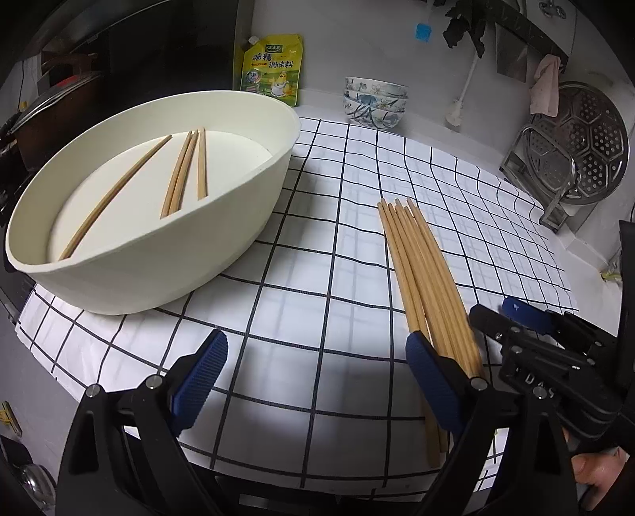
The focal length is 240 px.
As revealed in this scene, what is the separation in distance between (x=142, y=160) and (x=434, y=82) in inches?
21.90

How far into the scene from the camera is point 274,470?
9.2 centimetres

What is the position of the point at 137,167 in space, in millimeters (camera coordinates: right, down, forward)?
(-200, -109, 198)

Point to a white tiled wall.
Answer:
(357, 44)

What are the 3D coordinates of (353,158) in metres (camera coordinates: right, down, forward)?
(0.048, -0.146, 0.304)

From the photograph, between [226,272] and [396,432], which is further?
[226,272]

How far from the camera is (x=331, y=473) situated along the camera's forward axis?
0.10m

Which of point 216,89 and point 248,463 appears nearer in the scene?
point 248,463

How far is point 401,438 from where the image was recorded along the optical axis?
0.372ft

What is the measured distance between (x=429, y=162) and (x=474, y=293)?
24.2 centimetres

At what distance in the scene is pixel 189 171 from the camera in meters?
0.20

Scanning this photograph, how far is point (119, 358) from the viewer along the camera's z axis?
111mm

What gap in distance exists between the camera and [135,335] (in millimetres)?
125

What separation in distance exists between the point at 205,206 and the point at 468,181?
40.5 centimetres

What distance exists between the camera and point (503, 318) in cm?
12.9

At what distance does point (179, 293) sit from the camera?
133mm

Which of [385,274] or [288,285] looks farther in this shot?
[385,274]

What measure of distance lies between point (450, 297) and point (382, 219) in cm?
9.9
